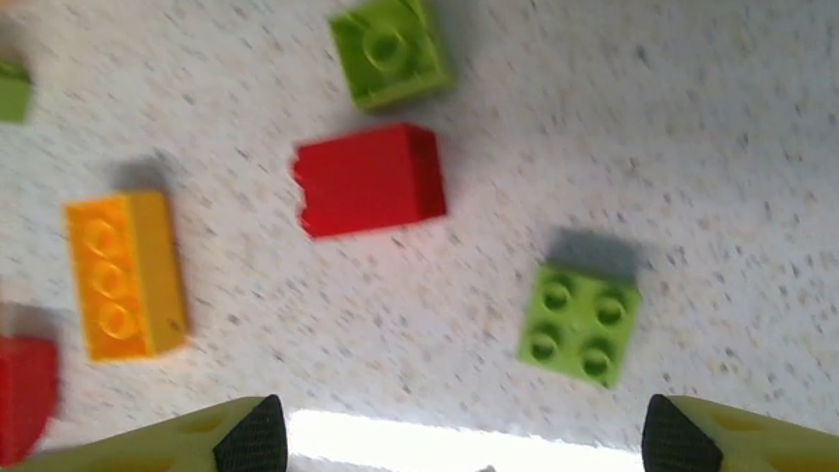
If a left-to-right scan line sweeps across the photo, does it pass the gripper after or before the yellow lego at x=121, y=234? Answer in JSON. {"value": "after"}
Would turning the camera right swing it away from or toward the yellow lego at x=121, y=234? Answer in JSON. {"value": "away from"}
